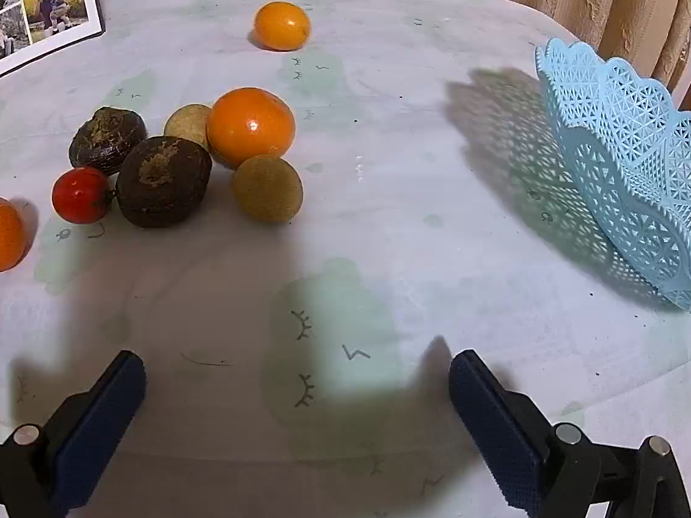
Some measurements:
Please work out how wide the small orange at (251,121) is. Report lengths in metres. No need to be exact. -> 0.04 meters
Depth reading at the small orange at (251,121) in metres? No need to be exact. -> 0.14 meters
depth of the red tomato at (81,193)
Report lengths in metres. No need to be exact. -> 0.14 meters
